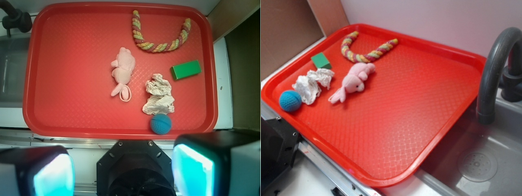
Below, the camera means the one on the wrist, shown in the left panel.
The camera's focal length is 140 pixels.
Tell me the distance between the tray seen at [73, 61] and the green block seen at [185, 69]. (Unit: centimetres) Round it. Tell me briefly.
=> About 24cm, straight-line.
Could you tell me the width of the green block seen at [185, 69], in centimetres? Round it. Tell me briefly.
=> 3cm, roughly.
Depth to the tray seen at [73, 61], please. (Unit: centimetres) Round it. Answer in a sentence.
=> It's 29cm away.
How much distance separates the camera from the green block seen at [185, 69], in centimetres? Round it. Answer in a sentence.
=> That's 28cm.
